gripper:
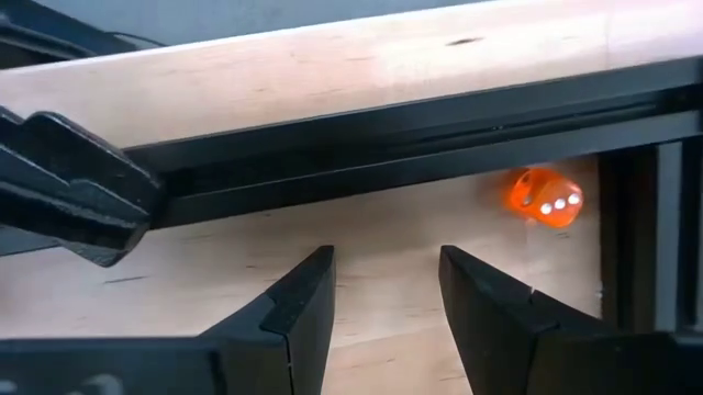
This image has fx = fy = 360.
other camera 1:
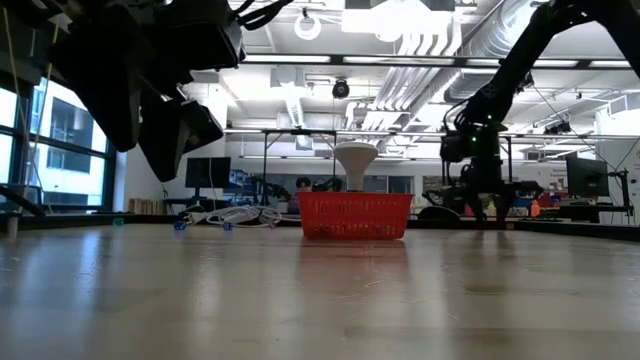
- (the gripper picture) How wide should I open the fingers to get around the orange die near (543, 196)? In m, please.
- The orange die near (543, 196) is approximately 0.019 m in width.
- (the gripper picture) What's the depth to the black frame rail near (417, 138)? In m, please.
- The black frame rail near (417, 138) lies at roughly 0.091 m from the camera.
